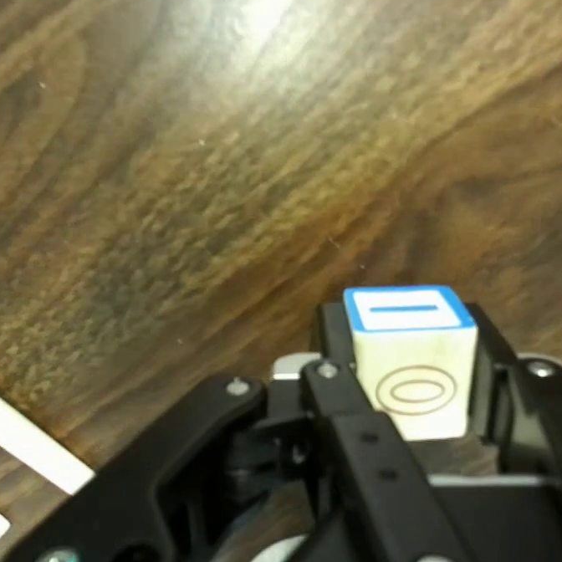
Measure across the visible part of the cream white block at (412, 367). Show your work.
True size ≈ 3.9 cm
Opposite edges: (410, 286), (414, 441)
Size in the image = √((414 − 410)² + (441 − 286)²) = 155 px
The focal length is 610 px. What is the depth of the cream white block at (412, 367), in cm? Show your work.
Depth = focal length × true size ÷ size in the image = 610 × 3.9 ÷ 155 = 15.3 cm
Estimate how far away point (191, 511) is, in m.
0.098
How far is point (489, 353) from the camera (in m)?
0.139
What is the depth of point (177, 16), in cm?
15.9
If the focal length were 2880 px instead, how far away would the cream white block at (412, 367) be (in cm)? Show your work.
Depth = focal length × true size ÷ size in the image = 2880 × 3.9 ÷ 155 = 72.5 cm
